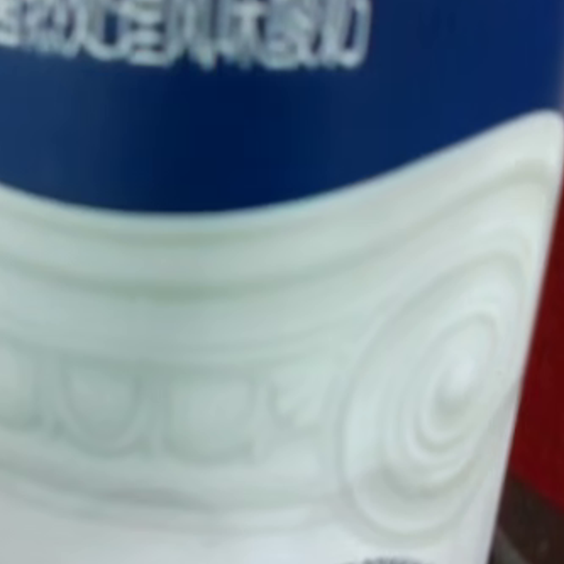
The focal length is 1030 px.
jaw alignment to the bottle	Left 0.3 cm; up 4.4 cm
